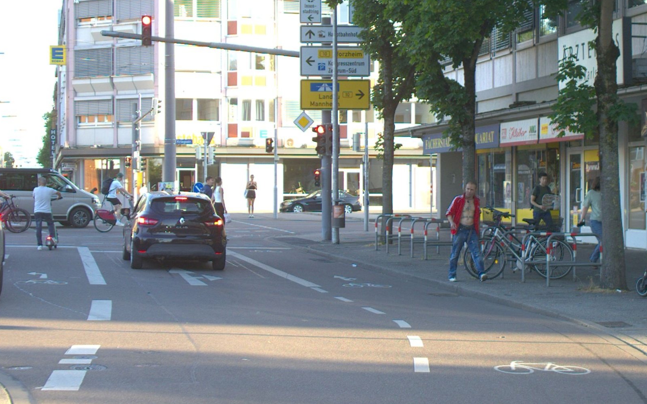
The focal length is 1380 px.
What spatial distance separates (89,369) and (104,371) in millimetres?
189

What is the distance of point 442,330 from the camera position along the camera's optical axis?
14710 millimetres

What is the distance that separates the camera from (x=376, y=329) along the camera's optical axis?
14.8m

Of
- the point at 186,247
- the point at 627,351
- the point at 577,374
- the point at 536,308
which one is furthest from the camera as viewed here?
the point at 186,247

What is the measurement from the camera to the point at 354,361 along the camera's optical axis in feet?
38.1

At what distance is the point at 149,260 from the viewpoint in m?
25.0

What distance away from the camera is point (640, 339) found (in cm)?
1387

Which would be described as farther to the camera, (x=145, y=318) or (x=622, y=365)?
(x=145, y=318)

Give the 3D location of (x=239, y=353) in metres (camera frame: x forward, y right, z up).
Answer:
(11.86, -0.72, -1.30)

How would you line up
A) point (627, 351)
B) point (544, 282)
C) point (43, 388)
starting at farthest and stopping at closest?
point (544, 282) > point (627, 351) > point (43, 388)

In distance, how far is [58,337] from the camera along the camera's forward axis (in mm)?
13274

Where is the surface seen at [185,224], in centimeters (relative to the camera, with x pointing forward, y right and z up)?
(2485, -248, -41)

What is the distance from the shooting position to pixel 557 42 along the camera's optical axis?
113 feet

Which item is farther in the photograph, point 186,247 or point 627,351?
point 186,247

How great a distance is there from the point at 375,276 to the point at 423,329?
958cm

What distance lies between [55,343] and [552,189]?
64.3ft

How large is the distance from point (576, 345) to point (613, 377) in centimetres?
242

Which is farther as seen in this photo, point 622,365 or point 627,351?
point 627,351

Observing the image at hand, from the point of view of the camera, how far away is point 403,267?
25.9 metres

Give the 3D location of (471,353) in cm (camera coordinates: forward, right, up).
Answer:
(1256, 135, -137)

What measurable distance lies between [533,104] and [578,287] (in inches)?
454

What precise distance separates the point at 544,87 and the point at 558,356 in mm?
23797

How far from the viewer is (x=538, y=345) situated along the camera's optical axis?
13188 mm
